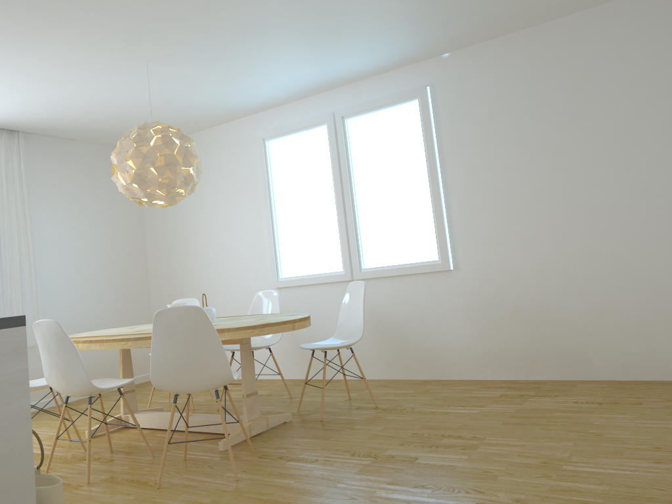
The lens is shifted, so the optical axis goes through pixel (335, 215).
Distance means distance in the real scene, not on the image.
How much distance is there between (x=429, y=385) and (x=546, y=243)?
4.78 ft

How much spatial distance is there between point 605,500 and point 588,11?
3.43 meters

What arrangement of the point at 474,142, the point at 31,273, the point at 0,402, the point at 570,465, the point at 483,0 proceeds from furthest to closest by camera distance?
the point at 31,273, the point at 474,142, the point at 483,0, the point at 570,465, the point at 0,402

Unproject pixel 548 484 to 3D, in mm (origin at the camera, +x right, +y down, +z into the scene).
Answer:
(890, 1129, 2435)

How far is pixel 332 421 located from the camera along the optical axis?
12.7 feet

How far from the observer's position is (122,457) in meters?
3.59

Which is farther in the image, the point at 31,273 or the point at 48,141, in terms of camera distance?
the point at 48,141

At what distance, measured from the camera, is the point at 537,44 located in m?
4.49

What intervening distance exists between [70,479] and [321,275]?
2.77 metres

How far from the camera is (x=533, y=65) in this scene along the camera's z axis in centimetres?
451

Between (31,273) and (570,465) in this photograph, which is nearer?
(570,465)

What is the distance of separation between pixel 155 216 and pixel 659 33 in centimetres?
534

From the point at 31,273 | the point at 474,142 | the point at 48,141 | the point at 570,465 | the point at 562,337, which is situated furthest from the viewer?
the point at 48,141

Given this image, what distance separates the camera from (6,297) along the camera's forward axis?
537cm

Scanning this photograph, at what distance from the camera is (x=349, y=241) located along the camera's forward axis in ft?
17.4

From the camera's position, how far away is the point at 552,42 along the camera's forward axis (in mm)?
4433

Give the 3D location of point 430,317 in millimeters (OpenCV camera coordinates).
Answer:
(803, 863, 4916)

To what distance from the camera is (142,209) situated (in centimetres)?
691

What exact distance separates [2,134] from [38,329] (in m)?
3.07

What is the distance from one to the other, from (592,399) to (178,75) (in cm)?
385

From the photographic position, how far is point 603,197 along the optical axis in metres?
4.21

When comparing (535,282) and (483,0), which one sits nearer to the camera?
(483,0)

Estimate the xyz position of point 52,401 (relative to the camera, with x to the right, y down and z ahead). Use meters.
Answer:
(-2.76, 1.81, 5.66)
